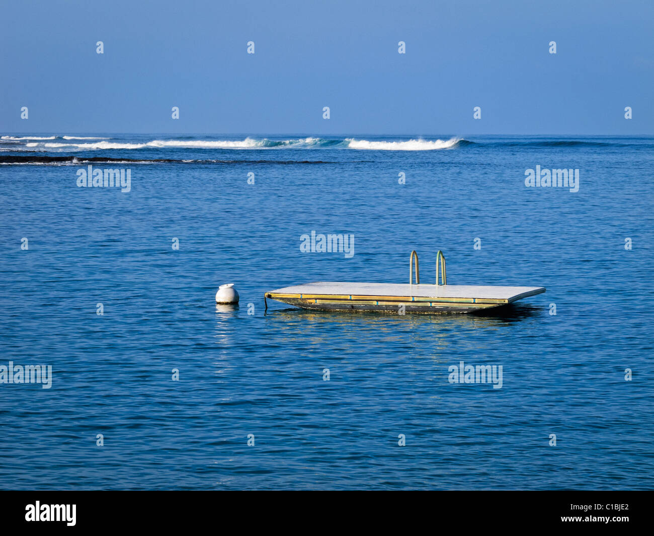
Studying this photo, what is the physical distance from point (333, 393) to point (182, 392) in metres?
2.97

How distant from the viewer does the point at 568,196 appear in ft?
247

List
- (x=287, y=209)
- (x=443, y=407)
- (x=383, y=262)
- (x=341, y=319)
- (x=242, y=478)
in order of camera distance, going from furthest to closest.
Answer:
(x=287, y=209) → (x=383, y=262) → (x=341, y=319) → (x=443, y=407) → (x=242, y=478)

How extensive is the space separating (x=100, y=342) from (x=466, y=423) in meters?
10.4

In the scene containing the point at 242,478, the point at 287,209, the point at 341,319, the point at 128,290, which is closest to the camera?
the point at 242,478

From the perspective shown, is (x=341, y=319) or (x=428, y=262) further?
(x=428, y=262)

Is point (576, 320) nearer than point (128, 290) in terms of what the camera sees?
Yes

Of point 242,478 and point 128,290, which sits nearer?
point 242,478

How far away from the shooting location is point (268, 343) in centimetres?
2342

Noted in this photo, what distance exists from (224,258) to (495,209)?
2804cm

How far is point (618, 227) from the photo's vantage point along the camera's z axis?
5312 centimetres

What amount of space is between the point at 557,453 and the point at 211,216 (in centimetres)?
4382

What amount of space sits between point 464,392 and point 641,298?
42.0 ft

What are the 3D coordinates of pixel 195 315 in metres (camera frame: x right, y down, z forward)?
(-3.71, 1.33, 27.20)

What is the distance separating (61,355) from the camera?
2211 cm

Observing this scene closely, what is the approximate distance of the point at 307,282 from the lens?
32562 mm

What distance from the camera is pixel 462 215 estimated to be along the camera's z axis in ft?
195

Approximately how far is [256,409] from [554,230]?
36.8 meters

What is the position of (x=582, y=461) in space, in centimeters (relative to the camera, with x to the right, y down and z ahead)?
(399, 302, 1506)

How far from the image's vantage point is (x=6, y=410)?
17938 mm

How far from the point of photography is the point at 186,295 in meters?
30.8

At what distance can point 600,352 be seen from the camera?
22156mm

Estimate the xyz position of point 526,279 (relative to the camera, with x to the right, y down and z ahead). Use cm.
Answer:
(709, 39, 3431)
